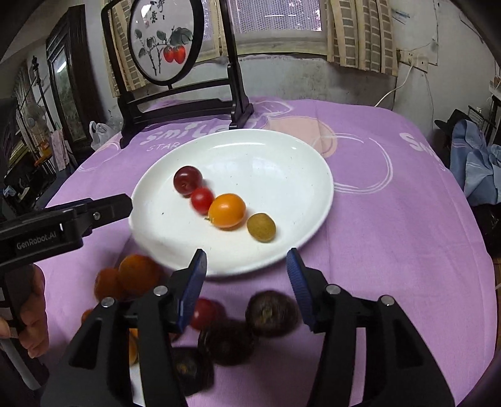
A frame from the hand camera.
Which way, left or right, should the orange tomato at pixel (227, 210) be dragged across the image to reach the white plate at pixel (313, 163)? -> Right.
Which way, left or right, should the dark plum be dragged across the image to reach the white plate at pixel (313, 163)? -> Right.
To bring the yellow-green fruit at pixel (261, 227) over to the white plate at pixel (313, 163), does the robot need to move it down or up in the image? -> Up.
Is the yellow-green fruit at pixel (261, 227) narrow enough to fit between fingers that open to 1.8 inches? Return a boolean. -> True
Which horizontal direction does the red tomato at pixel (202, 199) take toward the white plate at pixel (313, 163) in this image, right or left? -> Right.
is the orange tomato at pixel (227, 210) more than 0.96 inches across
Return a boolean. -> True
